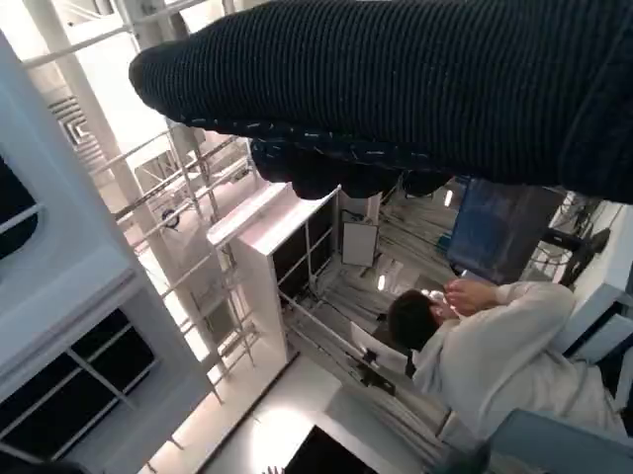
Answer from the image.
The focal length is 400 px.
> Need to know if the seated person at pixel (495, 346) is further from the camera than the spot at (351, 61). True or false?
True
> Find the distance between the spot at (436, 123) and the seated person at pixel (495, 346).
~1.154 metres
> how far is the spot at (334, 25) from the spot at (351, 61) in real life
~0.008 metres
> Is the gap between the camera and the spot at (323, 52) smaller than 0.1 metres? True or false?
True
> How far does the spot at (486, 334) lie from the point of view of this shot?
~1.083 metres
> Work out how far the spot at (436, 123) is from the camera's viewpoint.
~0.065 metres
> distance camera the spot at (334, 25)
~0.068 metres
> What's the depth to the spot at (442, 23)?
~0.062 metres
